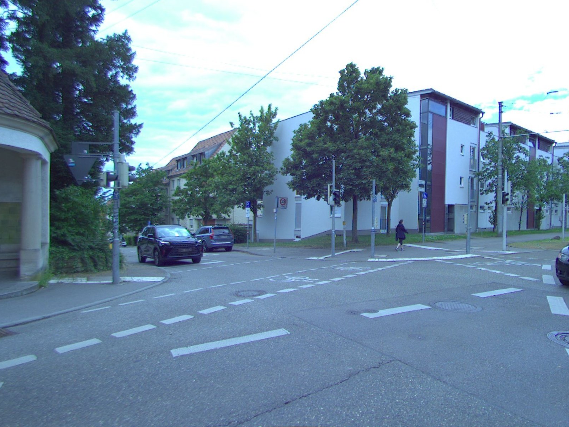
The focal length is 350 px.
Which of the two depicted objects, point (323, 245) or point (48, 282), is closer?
point (48, 282)

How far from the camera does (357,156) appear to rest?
1747 centimetres

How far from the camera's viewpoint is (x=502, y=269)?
967 cm

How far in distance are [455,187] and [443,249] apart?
15354mm

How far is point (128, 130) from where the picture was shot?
14.9 metres

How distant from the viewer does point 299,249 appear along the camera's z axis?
60.7 ft

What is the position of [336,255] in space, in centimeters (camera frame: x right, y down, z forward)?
(233, 179, 1550)

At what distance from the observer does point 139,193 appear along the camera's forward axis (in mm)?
49866

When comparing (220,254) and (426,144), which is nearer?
(220,254)

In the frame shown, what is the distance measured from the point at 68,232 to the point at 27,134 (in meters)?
3.86

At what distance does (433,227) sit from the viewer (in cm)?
2819

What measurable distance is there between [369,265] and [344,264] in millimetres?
1014

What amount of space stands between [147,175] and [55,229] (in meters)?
47.9

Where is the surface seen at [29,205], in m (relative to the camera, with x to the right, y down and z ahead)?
(-5.59, -0.16, 8.01)

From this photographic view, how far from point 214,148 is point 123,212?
1836 centimetres

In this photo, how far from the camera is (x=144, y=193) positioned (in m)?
52.6

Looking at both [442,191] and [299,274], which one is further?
[442,191]

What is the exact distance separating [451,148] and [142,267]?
26.8m

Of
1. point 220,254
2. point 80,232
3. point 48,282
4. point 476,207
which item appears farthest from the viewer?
point 476,207

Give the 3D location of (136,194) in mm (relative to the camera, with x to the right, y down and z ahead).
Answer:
(-20303, -2555, 49389)

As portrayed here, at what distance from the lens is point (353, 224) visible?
2122 cm

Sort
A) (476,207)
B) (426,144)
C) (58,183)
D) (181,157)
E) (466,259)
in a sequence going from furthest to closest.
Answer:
(181,157) → (476,207) → (426,144) → (466,259) → (58,183)

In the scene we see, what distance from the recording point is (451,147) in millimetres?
29357
